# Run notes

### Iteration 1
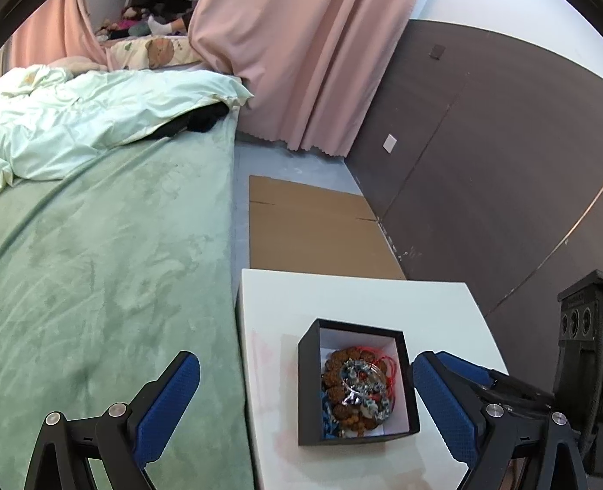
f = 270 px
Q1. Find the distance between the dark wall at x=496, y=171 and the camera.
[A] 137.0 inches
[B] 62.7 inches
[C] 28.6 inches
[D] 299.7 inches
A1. C

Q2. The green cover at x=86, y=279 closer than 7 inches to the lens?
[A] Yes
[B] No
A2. B

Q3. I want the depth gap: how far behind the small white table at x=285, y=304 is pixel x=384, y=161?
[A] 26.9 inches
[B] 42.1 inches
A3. B

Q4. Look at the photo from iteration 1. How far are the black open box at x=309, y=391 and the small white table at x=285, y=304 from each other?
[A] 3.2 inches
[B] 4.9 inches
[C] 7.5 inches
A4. B


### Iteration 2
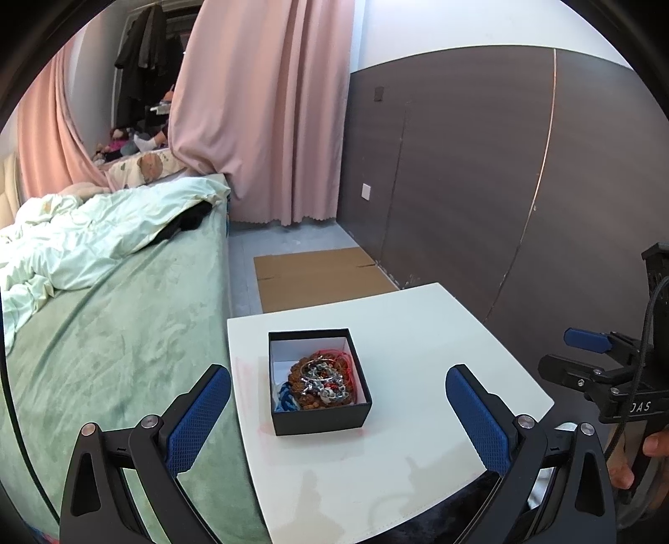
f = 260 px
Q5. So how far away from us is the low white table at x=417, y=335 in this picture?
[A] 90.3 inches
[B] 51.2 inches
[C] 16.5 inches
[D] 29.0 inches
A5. C

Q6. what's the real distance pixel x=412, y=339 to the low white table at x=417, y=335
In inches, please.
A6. 0.6 inches.

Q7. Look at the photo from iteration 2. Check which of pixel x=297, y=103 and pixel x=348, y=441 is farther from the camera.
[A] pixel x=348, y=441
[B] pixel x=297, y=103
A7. B

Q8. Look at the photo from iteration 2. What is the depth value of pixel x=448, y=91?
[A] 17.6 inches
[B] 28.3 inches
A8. B

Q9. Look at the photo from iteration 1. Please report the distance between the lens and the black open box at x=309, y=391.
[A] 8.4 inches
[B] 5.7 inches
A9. A

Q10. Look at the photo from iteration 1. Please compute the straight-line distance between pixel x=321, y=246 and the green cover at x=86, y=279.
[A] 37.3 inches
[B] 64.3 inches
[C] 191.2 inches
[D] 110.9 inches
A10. A

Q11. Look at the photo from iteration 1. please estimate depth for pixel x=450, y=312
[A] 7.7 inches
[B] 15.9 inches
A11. B

